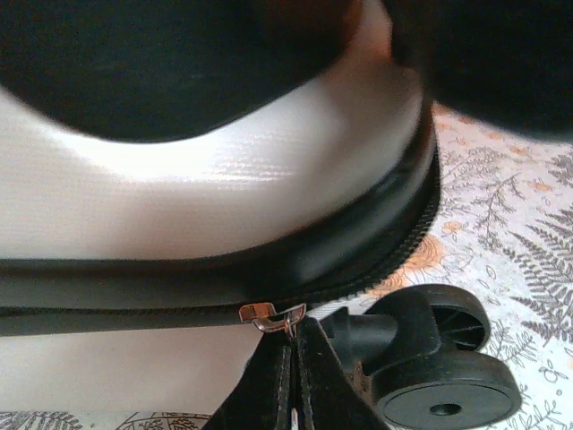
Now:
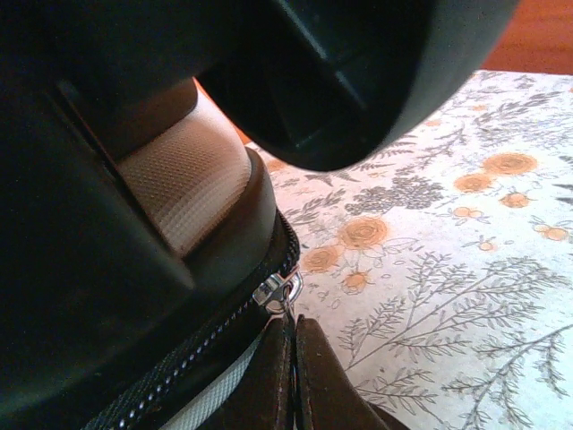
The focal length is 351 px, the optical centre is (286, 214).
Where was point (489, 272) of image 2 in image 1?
[470, 155]
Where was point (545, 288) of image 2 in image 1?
[501, 160]
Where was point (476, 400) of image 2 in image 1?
[489, 205]
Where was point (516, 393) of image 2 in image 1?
[505, 201]
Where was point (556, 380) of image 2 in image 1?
[519, 194]
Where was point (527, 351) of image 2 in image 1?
[503, 185]
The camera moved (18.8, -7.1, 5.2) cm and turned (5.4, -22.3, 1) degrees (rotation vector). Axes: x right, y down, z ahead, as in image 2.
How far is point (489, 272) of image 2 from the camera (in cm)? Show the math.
Match in image 1: (470, 155)
Lens distortion: small
Without the rotation = (470, 155) rotated by (-5.4, 22.3, -1) degrees = (697, 168)
Shift in x = 697 - 489 = 208 px
Pixels from centre = 697 - 286 = 411 px
Depth = (focal length × move right - pixels from centre × move ahead) / shift = (351 × 18.8 - 411 × 5.2) / 208 = (6598.8 - 2137.2) / 208 = 4461.6 / 208 = 21.5 cm
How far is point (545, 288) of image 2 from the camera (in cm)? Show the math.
Match in image 1: (501, 160)
Lens distortion: small
Without the rotation = (501, 160) rotated by (-5.4, 22.3, -1) degrees = (758, 171)
Shift in x = 758 - 545 = 213 px
Pixels from centre = 758 - 286 = 472 px
Depth = (focal length × move right - pixels from centre × move ahead) / shift = (351 × 18.8 - 472 × 5.2) / 213 = (6598.8 - 2454.4) / 213 = 4144.4 / 213 = 19.5 cm
